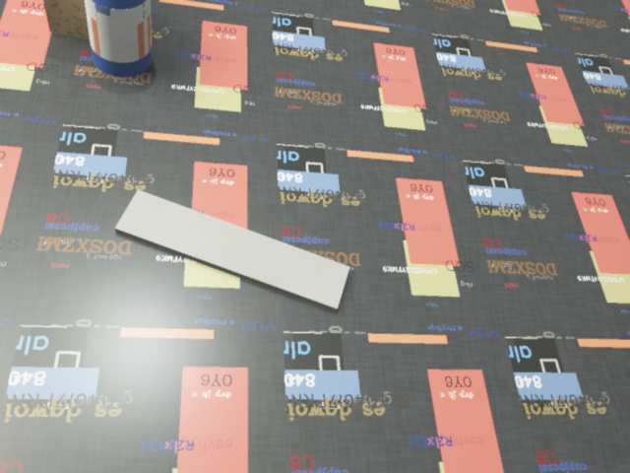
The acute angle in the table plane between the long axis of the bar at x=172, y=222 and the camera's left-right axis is 16°.
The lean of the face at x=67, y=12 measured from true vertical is 0°.
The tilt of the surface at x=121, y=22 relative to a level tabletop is 90°.
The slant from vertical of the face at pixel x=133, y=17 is 0°.
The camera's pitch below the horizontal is 56°.
